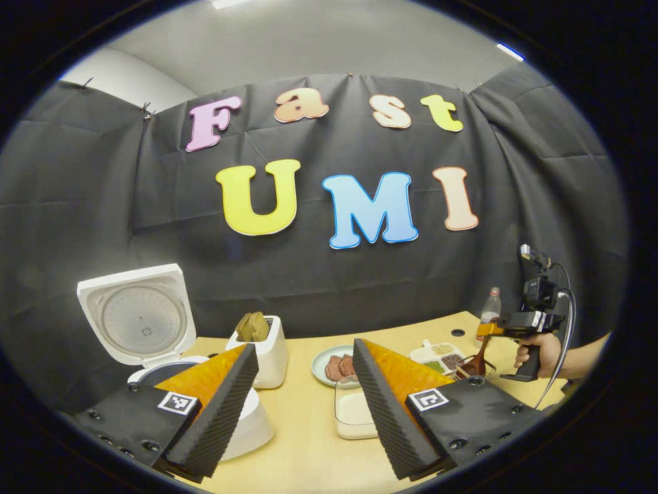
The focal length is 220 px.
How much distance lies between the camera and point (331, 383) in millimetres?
501

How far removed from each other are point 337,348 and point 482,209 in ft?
2.813

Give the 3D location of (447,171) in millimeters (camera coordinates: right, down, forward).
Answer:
(509, -354, 779)

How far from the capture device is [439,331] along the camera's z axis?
0.726 metres

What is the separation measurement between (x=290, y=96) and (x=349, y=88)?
282 mm

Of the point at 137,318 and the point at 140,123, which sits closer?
the point at 137,318

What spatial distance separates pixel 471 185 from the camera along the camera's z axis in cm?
76.4

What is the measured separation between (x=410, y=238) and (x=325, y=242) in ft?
1.139

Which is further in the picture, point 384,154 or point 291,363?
point 384,154

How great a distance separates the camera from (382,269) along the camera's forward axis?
2.806ft

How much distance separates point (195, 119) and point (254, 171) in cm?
53.1

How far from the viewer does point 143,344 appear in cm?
32.4

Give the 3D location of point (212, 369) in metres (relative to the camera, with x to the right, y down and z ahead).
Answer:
(-0.063, 0.079, 0.091)

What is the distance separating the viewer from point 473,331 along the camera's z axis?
2.129ft

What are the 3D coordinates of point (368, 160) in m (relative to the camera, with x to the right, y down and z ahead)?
(0.170, -0.398, 0.827)

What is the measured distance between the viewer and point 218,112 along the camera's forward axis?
79.5cm

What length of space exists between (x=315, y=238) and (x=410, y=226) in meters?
0.384

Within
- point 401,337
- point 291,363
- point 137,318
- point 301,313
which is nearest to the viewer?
point 137,318

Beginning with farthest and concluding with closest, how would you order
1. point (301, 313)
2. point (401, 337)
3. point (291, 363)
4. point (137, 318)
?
point (301, 313) > point (401, 337) > point (291, 363) > point (137, 318)

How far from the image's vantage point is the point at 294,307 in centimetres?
86.8

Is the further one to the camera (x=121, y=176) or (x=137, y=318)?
(x=121, y=176)

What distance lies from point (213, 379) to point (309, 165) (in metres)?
0.882

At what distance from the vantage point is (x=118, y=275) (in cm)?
28.4
